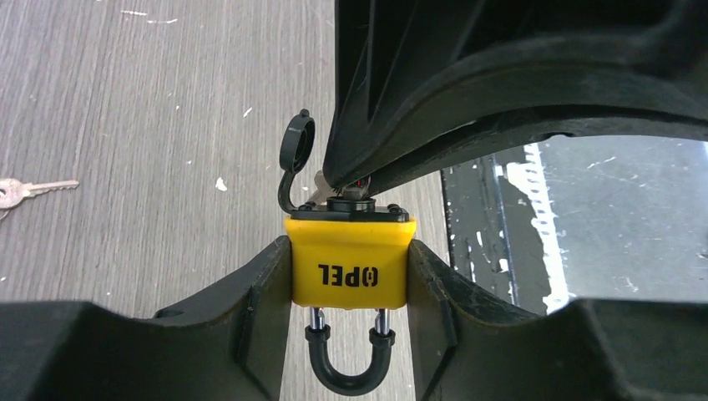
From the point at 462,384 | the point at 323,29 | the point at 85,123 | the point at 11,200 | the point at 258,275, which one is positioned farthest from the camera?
the point at 323,29

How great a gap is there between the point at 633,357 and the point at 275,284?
0.091m

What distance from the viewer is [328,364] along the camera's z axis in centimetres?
14.8

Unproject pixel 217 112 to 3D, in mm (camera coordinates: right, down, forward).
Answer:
(-106, -69, 279)

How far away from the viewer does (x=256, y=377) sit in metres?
0.088

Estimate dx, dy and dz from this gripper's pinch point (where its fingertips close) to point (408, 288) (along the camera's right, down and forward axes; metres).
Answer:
(0.023, 0.013, -0.021)

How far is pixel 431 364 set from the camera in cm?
9.3

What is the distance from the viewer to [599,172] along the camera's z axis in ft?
1.379

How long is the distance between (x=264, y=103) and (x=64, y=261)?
0.174 metres

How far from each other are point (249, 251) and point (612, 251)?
37.8 cm

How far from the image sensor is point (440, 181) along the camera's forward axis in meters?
0.336

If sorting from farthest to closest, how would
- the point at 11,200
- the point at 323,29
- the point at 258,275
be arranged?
the point at 323,29 → the point at 11,200 → the point at 258,275

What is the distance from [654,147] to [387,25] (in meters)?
0.551

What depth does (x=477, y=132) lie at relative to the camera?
92mm

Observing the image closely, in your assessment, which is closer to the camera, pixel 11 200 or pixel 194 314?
pixel 194 314

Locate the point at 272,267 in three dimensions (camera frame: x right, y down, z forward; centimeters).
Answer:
(-2.4, 2.0, 10.7)

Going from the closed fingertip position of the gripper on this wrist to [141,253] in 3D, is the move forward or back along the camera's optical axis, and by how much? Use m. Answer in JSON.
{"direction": "forward", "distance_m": 0.083}

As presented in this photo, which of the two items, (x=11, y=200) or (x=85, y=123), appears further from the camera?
(x=85, y=123)

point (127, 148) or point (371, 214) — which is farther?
point (127, 148)

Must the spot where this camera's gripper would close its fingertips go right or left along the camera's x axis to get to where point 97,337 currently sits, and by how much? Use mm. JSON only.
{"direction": "left", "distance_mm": 25}

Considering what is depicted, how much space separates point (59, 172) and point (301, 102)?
0.178 m

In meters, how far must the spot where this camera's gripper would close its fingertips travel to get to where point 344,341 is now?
0.140

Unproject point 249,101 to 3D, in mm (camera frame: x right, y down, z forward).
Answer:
(-85, -81, 292)

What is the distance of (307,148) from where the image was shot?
5.38 inches

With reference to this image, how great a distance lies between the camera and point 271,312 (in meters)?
0.103

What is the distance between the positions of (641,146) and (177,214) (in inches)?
21.68

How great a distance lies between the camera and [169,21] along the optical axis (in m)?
0.288
